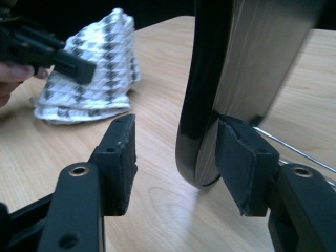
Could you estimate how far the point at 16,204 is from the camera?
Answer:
Maybe 178 millimeters.
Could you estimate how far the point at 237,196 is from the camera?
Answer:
Maybe 86 millimeters.
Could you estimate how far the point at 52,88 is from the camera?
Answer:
Maybe 246 millimeters.
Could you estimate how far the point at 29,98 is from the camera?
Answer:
Maybe 327 millimeters.
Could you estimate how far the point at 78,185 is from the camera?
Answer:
Maybe 63 millimeters.
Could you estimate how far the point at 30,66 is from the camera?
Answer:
Maybe 226 millimeters.
